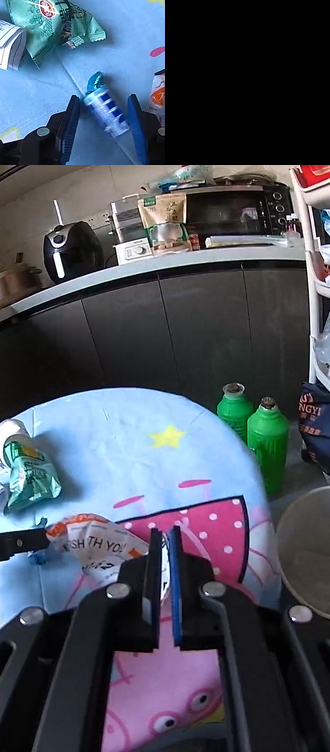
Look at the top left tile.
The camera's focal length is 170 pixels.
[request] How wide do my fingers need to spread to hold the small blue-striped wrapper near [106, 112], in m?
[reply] 0.019 meters
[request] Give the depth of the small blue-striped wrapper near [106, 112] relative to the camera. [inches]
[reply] 4.6 inches
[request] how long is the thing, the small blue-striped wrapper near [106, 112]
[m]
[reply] 0.050 meters
